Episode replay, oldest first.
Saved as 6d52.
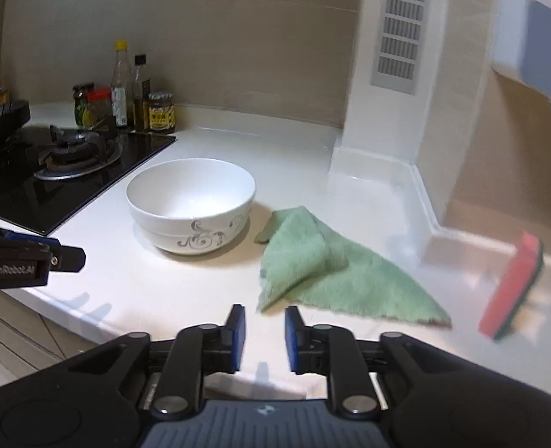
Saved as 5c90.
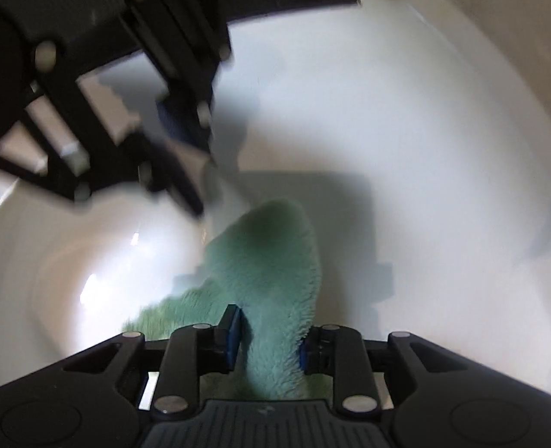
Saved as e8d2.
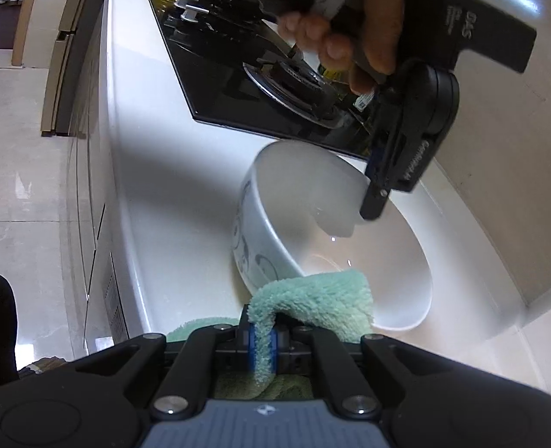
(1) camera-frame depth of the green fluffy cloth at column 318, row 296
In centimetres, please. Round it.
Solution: The camera is 11cm from the green fluffy cloth at column 318, row 296.
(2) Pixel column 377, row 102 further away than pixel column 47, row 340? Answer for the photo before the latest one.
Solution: yes
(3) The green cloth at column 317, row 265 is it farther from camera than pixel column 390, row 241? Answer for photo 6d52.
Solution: no
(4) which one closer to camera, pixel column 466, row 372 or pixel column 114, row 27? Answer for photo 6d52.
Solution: Going with pixel column 466, row 372.
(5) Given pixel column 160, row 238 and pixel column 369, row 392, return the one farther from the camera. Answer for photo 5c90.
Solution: I'd go with pixel column 160, row 238.
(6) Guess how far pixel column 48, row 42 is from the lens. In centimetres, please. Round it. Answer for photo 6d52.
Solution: About 73cm.
